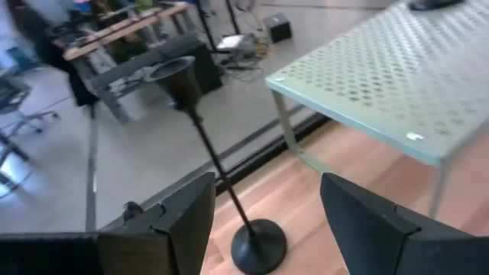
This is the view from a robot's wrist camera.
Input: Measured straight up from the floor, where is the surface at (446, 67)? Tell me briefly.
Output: Its height is 13.6 centimetres.
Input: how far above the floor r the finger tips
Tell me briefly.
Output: I'd estimate 20.2 centimetres.
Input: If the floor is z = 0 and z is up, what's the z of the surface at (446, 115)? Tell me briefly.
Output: Its height is 13.8 centimetres.
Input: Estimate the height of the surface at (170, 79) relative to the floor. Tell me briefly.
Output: Its height is 22.7 centimetres.
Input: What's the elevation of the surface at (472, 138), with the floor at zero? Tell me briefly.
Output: Its height is 13.4 centimetres.
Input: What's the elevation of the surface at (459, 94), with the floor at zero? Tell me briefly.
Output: It's 13.8 centimetres up.
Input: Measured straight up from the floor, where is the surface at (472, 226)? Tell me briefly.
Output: Its height is 0.0 centimetres.
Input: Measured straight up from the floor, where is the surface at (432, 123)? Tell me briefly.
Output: Its height is 13.8 centimetres.
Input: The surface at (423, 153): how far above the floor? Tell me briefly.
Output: Its height is 13.8 centimetres.
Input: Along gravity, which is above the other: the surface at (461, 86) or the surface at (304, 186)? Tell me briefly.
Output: The surface at (461, 86) is higher.
